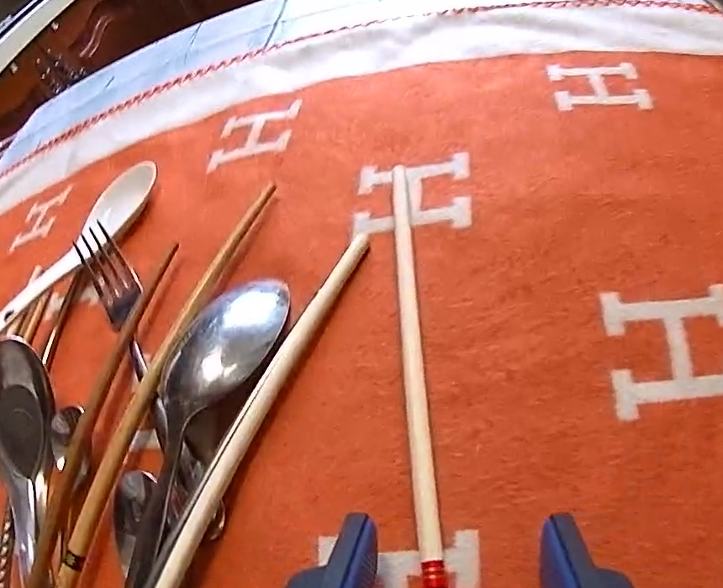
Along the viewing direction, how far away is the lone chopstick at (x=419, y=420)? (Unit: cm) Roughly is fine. 14
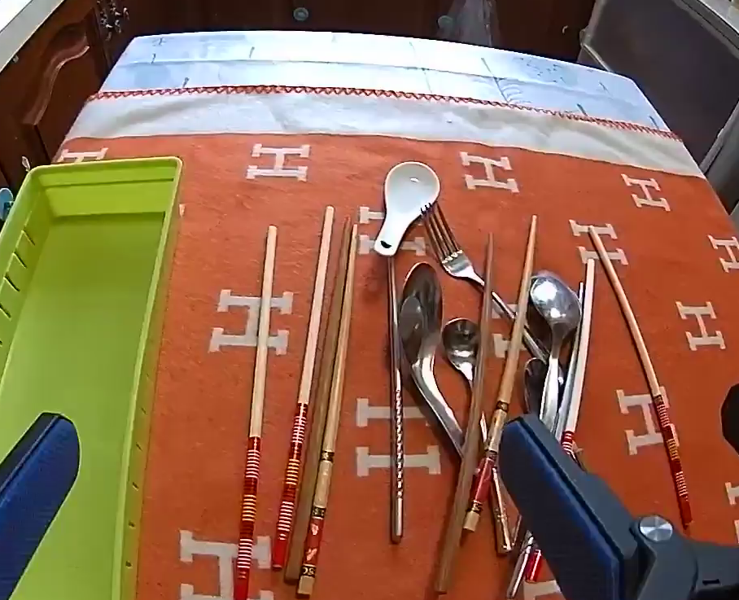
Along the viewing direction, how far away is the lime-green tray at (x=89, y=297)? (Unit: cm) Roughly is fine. 29
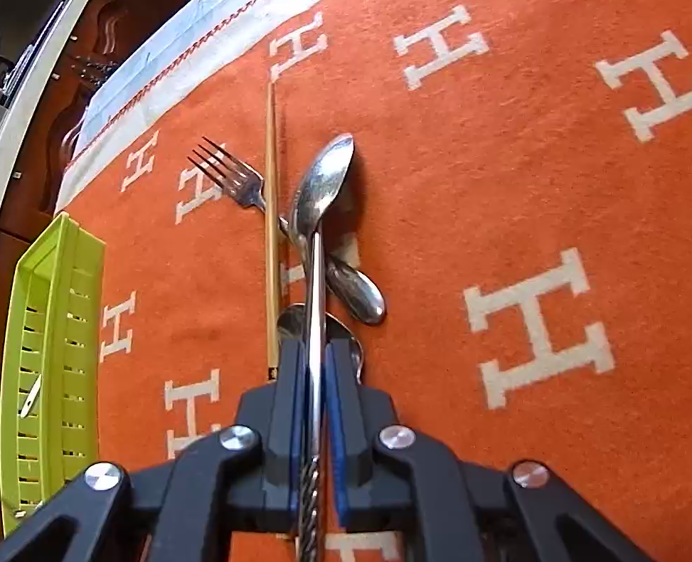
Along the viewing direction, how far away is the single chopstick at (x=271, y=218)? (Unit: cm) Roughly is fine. 21
